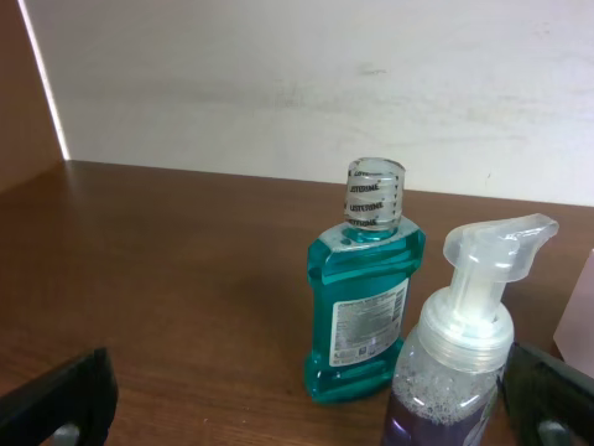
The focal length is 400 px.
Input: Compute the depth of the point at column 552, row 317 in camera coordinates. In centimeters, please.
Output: Seen from the camera, the point at column 552, row 317 lies at a depth of 36.6 cm.
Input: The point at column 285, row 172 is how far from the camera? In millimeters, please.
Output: The point at column 285, row 172 sits 649 mm from the camera.
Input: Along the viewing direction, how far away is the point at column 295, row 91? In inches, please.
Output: The point at column 295, row 91 lies at roughly 23.1 in from the camera.
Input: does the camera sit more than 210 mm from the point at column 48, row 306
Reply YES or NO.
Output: YES.
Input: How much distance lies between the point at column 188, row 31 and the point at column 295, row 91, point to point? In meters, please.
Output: From the point at column 188, row 31 to the point at column 295, row 91 it is 0.173 m.
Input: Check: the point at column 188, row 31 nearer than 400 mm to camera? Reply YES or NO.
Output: NO.
